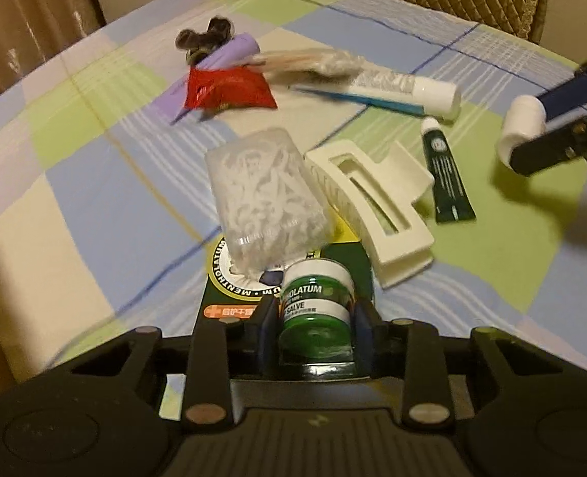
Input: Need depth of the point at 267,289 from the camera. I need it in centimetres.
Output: 19.0
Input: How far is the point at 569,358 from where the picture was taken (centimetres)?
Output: 15.2
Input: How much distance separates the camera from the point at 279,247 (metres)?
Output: 0.197
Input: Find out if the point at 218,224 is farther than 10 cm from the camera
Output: yes
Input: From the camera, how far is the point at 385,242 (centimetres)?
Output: 17.7
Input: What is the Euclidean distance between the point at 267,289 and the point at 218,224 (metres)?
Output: 0.063
